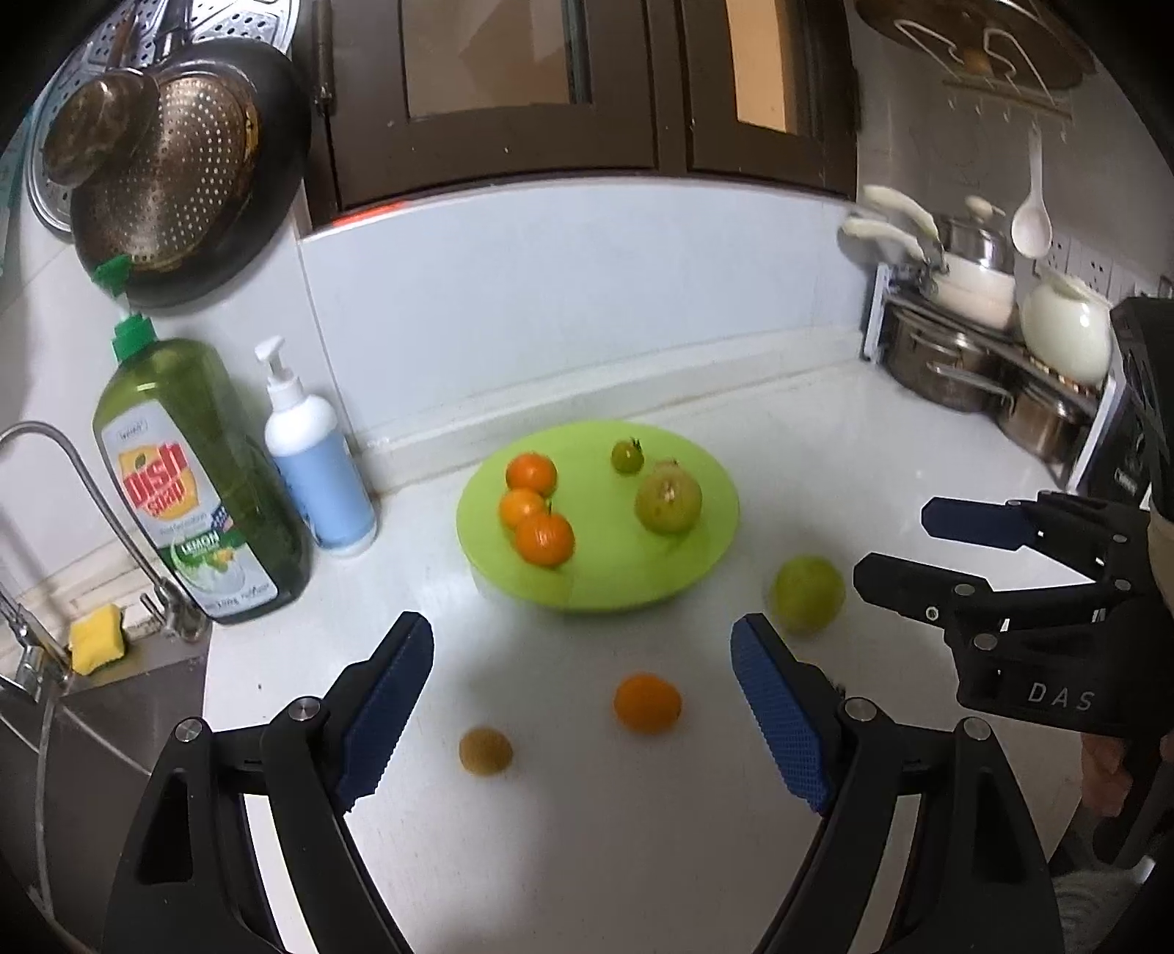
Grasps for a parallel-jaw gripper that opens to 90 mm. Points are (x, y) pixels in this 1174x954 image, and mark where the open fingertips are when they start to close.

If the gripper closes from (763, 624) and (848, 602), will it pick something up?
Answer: Yes

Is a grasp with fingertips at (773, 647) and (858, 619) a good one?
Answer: No

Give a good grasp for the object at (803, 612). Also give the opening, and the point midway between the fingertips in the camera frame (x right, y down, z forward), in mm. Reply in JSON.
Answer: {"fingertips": [[753, 574], [853, 636]], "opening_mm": 80, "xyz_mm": [141, 68, 257]}

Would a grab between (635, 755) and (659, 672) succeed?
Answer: Yes

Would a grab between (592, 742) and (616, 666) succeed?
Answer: No

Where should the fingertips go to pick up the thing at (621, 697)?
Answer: [[598, 703], [696, 718]]

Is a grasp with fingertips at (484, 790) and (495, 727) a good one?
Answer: Yes

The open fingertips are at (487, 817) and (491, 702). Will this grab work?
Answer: Yes

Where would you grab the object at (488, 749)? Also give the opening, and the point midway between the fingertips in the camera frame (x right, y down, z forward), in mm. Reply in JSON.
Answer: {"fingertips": [[453, 782], [525, 732]], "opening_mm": 49, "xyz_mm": [-49, 139, 210]}

